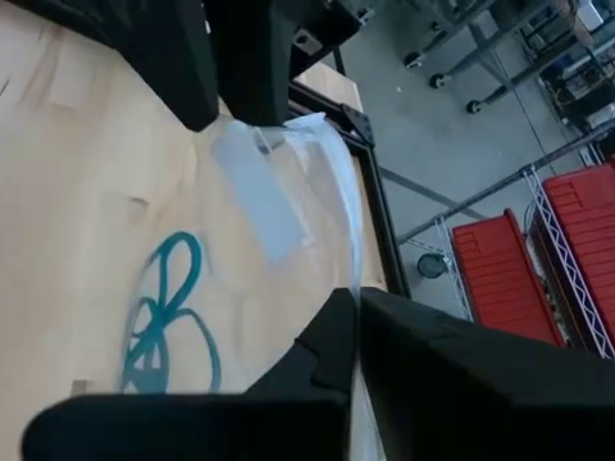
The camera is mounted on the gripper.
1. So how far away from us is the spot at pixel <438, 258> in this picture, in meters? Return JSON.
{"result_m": 1.876}
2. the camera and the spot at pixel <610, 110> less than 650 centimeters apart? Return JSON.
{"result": true}
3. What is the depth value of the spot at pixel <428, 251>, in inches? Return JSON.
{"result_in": 75.4}
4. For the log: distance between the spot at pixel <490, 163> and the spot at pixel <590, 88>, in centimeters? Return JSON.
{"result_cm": 144.1}
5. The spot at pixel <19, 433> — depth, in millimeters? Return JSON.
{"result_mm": 249}
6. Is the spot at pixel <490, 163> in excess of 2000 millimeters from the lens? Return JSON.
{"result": true}
